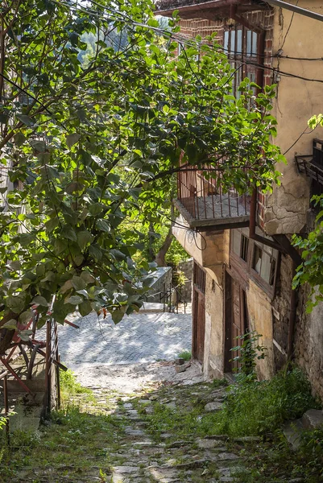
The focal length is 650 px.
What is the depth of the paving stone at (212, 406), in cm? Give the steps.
Endpoints: (204, 407), (223, 404)
Actual size ≈ 32.0 cm
Apparent size = √((223 − 204)² + (407 − 404)²) = 19 px
Depth = focal length × actual size / apparent size = 650 × 32.0 / 19 = 1094.7 cm
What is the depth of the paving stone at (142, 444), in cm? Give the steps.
Endpoints: (133, 444), (152, 444)
Actual size ≈ 25.6 cm
Apparent size = 152 − 133 = 19 px
Depth = focal length × actual size / apparent size = 650 × 25.6 / 19 = 875.8 cm
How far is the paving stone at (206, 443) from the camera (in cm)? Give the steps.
Endpoints: (196, 442), (217, 442)
Actual size ≈ 27.6 cm
Apparent size = 217 − 196 = 21 px
Depth = focal length × actual size / apparent size = 650 × 27.6 / 21 = 854.3 cm
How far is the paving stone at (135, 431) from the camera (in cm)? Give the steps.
Endpoints: (124, 430), (144, 434)
Actual size ≈ 30.0 cm
Apparent size = √((144 − 124)² + (434 − 430)²) = 20 px
Depth = focal length × actual size / apparent size = 650 × 30.0 / 20 = 975.0 cm
